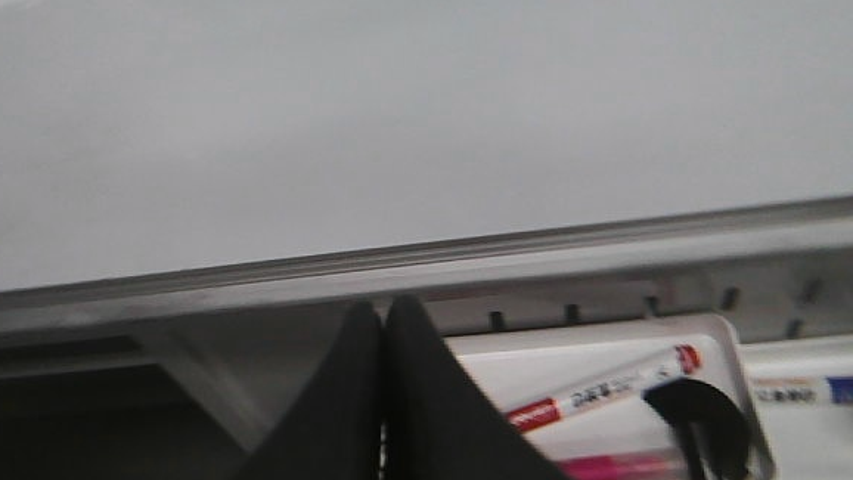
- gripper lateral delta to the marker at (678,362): right 16 cm
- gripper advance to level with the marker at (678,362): 23 cm
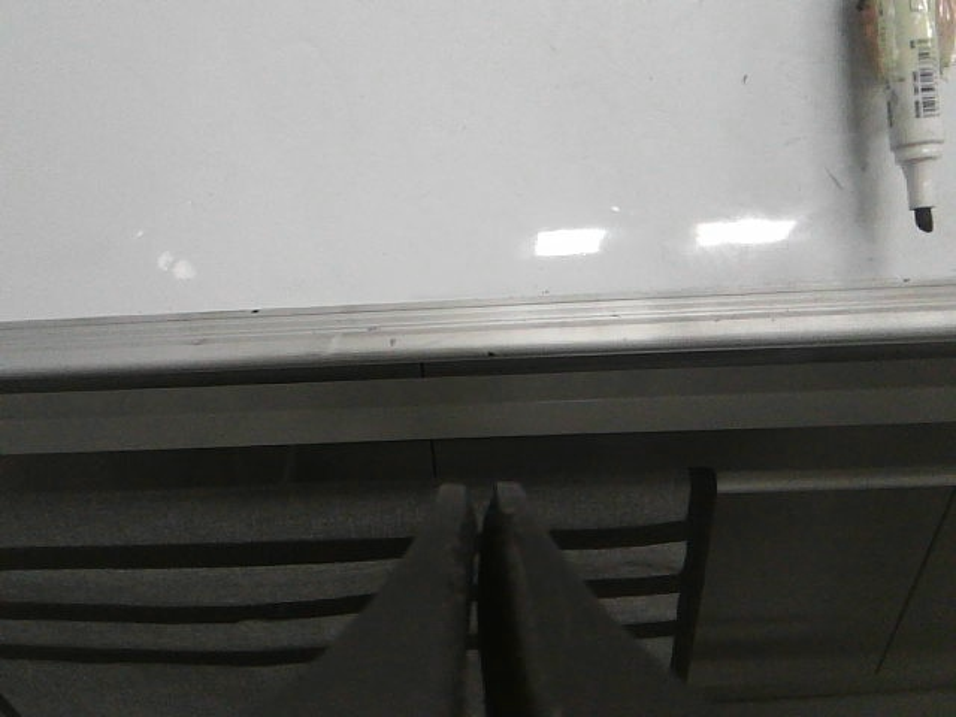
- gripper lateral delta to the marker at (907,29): right 13 cm
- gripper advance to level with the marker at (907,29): 14 cm
